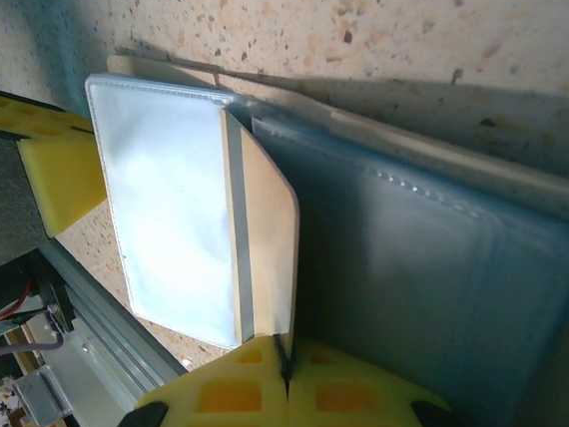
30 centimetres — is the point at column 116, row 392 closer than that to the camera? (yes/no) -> No.
